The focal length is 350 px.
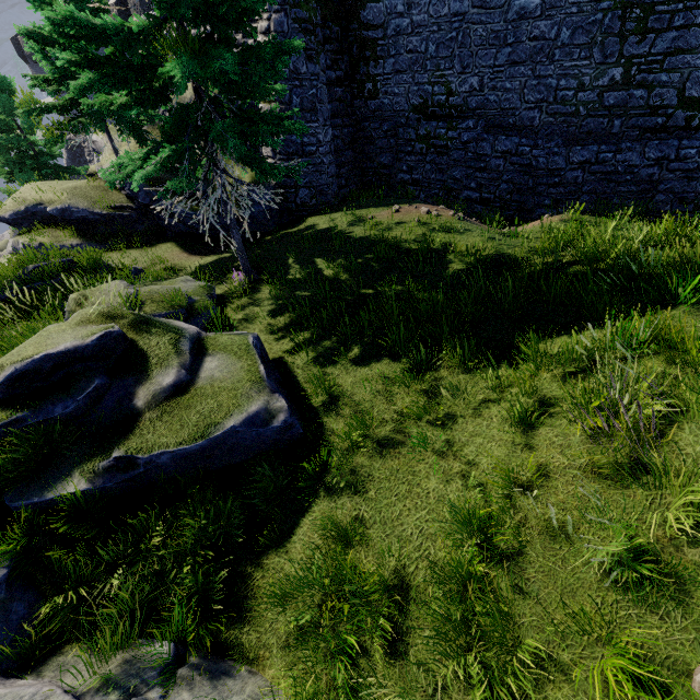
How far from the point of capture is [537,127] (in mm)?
14289

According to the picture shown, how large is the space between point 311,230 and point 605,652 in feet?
46.5

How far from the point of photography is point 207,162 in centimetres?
1065

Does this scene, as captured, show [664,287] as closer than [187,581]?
No

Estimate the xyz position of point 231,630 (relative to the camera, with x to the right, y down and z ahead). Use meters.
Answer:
(-1.76, 4.17, 5.20)

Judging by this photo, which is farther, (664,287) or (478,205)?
(478,205)

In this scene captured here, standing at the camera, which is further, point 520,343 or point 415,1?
point 415,1

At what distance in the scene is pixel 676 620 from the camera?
336 centimetres

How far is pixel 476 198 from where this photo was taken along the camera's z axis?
1614cm

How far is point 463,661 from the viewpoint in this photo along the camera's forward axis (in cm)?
384

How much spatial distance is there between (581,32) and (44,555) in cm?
2019

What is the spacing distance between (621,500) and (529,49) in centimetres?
1621

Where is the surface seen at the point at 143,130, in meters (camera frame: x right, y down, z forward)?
(-8.85, -9.41, 15.02)

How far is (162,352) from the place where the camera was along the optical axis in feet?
22.6

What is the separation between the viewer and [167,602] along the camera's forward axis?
17.6 feet

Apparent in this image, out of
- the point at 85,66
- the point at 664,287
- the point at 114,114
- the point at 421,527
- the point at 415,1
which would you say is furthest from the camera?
the point at 415,1

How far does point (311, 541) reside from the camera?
17.6 ft

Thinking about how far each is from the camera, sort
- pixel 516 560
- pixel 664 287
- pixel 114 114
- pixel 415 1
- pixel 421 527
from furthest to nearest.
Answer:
pixel 415 1 > pixel 114 114 > pixel 664 287 > pixel 421 527 > pixel 516 560

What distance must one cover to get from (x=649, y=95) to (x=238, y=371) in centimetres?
1644

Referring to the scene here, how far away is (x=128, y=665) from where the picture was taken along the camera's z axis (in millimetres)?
4504

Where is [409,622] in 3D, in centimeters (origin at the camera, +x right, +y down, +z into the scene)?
(77, 351, 450)

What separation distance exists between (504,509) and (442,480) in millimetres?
1009

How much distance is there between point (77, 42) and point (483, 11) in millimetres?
13711
